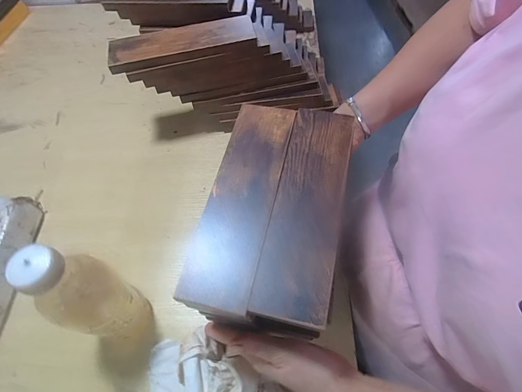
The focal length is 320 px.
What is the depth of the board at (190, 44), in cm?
47.0
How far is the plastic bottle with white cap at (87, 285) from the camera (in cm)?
34.7
